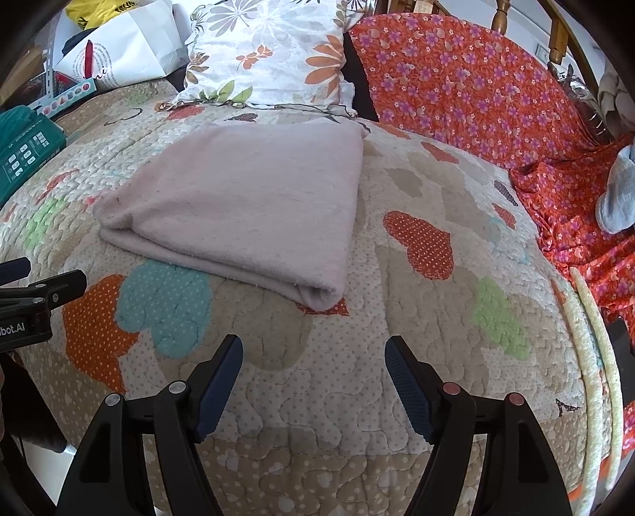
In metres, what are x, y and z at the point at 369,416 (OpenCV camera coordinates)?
(0.032, 0.081, 0.119)

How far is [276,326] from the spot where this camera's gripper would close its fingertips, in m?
0.029

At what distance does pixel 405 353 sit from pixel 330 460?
7.5 centimetres

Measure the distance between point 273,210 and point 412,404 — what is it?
0.494ft

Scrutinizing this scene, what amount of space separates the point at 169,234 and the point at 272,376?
0.119 meters

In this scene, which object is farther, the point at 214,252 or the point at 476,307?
the point at 476,307

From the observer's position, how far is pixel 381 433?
114 millimetres

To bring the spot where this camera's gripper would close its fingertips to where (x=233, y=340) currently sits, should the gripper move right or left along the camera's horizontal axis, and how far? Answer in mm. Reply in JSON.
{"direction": "left", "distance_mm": 37}

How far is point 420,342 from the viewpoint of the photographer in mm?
154

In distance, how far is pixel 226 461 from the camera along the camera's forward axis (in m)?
0.095

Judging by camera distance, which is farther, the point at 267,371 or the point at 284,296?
the point at 284,296

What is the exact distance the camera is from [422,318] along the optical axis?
0.167m

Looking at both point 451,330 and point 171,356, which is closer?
point 171,356

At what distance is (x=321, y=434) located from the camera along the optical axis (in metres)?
0.111

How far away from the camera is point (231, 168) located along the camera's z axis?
187 mm

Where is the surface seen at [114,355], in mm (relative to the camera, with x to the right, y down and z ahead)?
(-131, 54, 115)

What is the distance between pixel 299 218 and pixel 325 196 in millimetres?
35

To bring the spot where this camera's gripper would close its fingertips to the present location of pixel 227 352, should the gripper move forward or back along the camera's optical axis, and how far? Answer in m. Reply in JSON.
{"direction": "back", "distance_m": 0.035}

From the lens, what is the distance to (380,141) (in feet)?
1.239

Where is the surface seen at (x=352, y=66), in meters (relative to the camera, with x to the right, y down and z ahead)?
(0.093, -0.489, 0.416)

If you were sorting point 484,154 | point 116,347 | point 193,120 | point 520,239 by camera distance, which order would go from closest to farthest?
point 116,347 → point 520,239 → point 193,120 → point 484,154

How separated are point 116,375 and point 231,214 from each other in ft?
0.458

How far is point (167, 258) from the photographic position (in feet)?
0.515

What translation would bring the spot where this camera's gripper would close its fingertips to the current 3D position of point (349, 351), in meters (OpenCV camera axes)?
(0.021, 0.012, 0.014)

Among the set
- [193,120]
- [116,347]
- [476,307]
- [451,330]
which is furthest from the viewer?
[193,120]

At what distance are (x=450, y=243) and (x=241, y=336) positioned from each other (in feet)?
0.757

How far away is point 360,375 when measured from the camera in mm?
134
